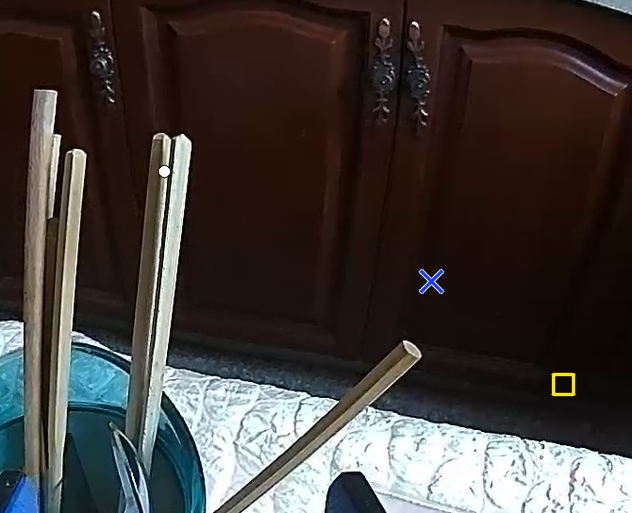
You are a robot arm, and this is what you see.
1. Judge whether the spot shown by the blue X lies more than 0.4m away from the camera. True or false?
true
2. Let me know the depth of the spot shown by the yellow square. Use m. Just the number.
0.994
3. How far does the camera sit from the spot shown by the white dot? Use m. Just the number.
0.189
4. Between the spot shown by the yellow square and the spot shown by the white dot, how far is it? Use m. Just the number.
0.987
